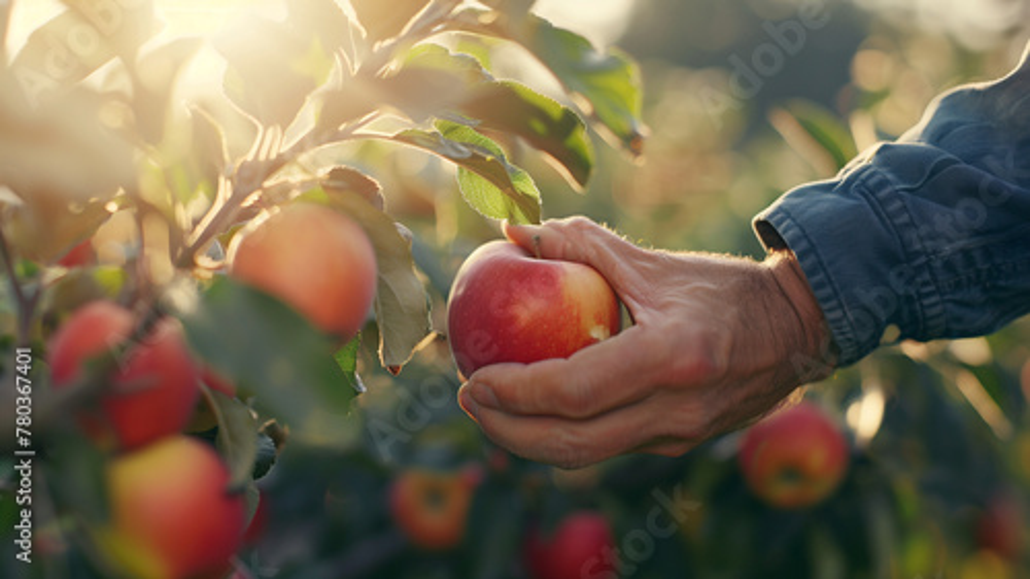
[request] Estimate how far from the lens the red apple in hand seen at column 526, row 308 is. Measure in cm. Answer in a sentence.
[reply] The camera sees the red apple in hand seen at column 526, row 308 at a depth of 63.2 centimetres.
[request] Say how far the point at column 586, row 376 is from the red apple in hand seen at column 526, row 308. Measure in cm. Answer in a sentence.
[reply] The direct distance between the point at column 586, row 376 and the red apple in hand seen at column 526, row 308 works out to 4.4 centimetres.
[request] How far is the point at column 101, row 161 located from the green leaf seen at column 511, row 110? Measure in cm. Answer in a sentence.
[reply] Between the point at column 101, row 161 and the green leaf seen at column 511, row 110, the distance is 17.8 centimetres.
[request] Estimate the distance between the camera and the green leaf seen at column 511, row 110. Measure in cm. Answer in a sentence.
[reply] Along the camera's viewing axis, the green leaf seen at column 511, row 110 is 56.9 centimetres out.
[request] Where along the depth axis is the point at column 586, row 376, counting from the camera? Measure in cm. Answer in a sentence.
[reply] From the viewpoint of this photo, the point at column 586, row 376 is 61.4 centimetres away.
[request] From where this photo was taken, how far away is the point at column 101, row 161? Measure in cm. Answer in a sentence.
[reply] Seen from the camera, the point at column 101, row 161 lies at a depth of 45.7 centimetres.
